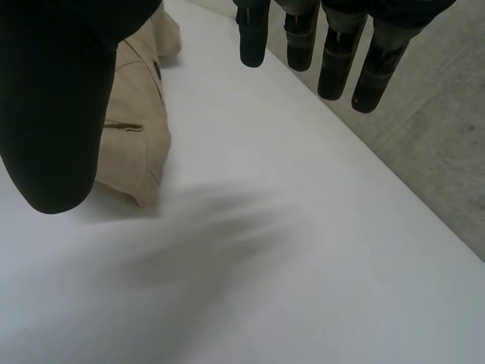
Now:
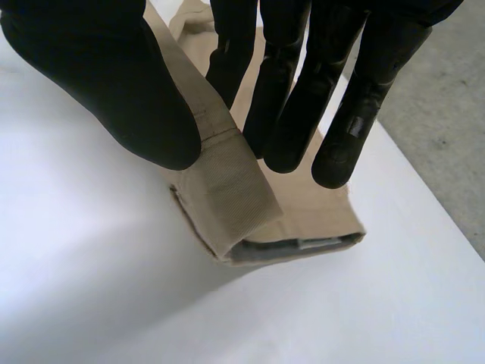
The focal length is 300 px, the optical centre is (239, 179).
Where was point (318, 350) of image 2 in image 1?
out of view
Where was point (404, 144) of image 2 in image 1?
[437, 205]
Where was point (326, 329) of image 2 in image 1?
out of view
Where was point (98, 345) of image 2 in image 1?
out of view
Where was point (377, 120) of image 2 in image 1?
[401, 181]
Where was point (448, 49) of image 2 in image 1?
[472, 102]
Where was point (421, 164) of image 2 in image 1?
[462, 227]
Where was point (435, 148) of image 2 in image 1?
[476, 208]
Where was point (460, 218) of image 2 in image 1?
out of view
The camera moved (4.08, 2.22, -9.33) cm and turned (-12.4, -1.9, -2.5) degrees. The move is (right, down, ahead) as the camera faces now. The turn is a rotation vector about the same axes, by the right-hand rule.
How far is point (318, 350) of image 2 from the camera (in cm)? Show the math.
Same point in image 1: out of view, so can't triangulate
Depth ≈ 39.1 cm
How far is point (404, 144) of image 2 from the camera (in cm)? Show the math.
Same point in image 1: (437, 205)
Lens distortion: small
Corrected for the turn = (437, 205) rotated by (12.4, 1.9, 2.5) degrees = (452, 149)
Disparity in x = 452 − 404 = 48 px
Pixels from centre = 452 − 239 = 213 px
Depth = (focal length × move right − pixels from centre × move ahead) ÷ disparity = (300 × 4.08 − 213 × (-9.33)) ÷ 48 = (1224 − (-1987.29)) ÷ 48 = 3211.29 ÷ 48 = 66.9 cm
